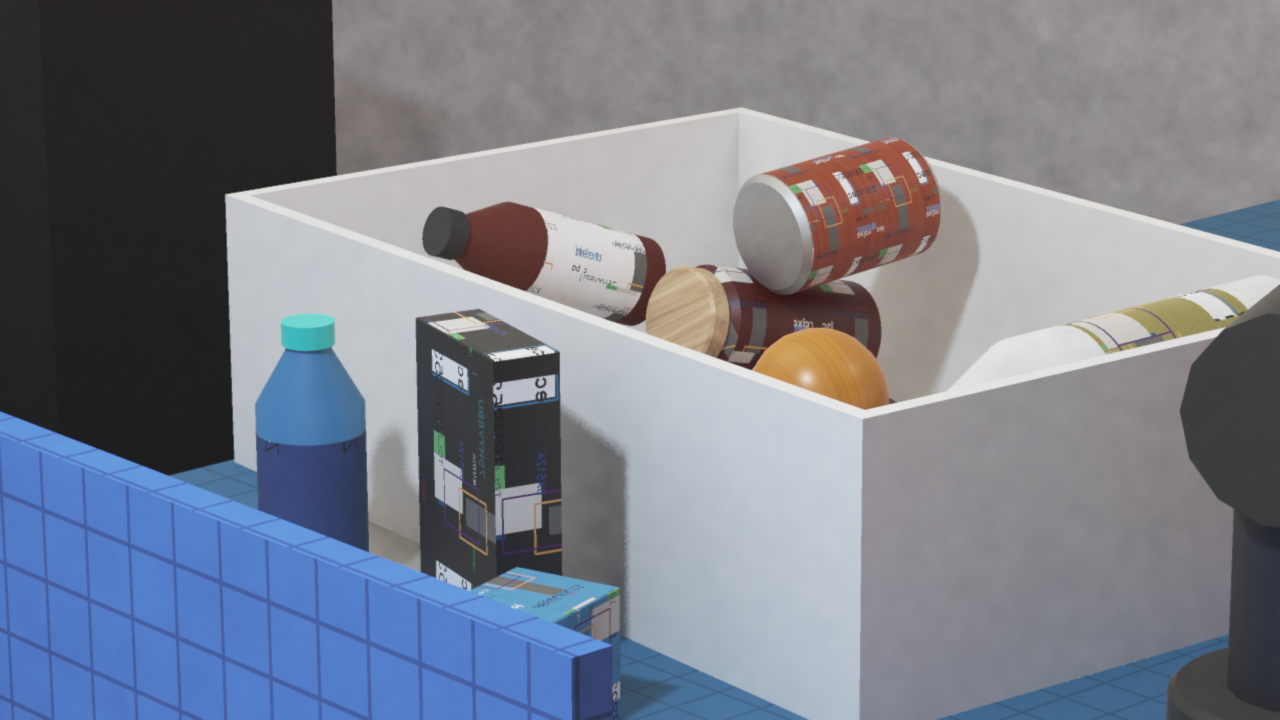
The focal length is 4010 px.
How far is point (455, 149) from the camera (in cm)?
572.5
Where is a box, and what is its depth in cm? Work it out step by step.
Location: (487, 449)
Edge pixels: (486, 312), (492, 578)
Size in the image = √((492 − 486)² + (578 − 312)²) = 266 px
Real size ≈ 14.4 cm
Depth = focal length × real size / size in the image = 4010 × 14.4 / 266 = 217.1 cm
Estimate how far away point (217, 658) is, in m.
1.644
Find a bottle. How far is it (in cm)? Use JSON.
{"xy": [551, 257], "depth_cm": 238.6}
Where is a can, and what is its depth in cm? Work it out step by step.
Location: (837, 215)
Edge pixels: (737, 244), (938, 187)
Size in the image = √((938 − 737)² + (244 − 187)²) = 209 px
Real size ≈ 12.6 cm
Depth = focal length × real size / size in the image = 4010 × 12.6 / 209 = 241.8 cm
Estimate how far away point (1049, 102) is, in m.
5.410
